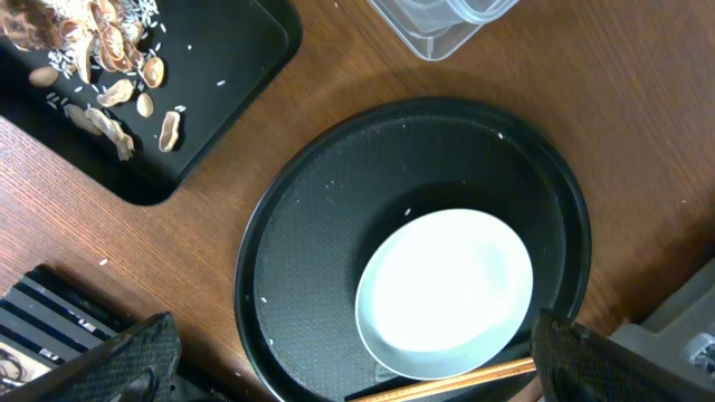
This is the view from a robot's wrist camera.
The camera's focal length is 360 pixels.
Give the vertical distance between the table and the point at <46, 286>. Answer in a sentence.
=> Its height is 1.7 cm.
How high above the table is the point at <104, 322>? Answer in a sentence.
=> Its height is 1.5 cm.
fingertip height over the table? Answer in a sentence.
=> The drop is 24.4 cm.
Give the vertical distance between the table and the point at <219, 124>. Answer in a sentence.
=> Its height is 0.0 cm.
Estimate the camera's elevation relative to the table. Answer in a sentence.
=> It's 32.7 cm up.
